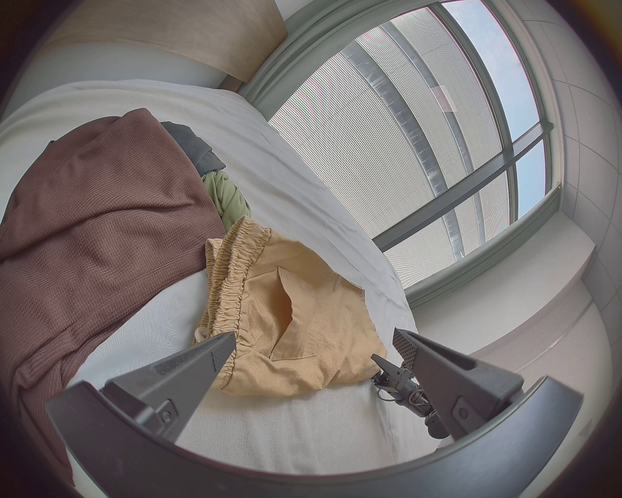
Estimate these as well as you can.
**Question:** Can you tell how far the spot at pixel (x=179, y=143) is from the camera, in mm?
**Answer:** The spot at pixel (x=179, y=143) sits about 179 millimeters away.

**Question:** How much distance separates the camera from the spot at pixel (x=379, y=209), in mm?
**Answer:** About 1340 millimeters from the camera.

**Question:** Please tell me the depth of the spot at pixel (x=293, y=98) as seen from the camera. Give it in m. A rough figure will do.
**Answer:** Depth: 0.83 meters.

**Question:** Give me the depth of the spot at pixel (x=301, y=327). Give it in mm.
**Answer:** Looks like 202 millimeters.

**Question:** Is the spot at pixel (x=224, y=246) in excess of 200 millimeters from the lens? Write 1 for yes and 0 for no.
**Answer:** 0

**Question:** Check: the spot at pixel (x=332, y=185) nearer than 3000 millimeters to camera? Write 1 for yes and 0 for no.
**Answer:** 1

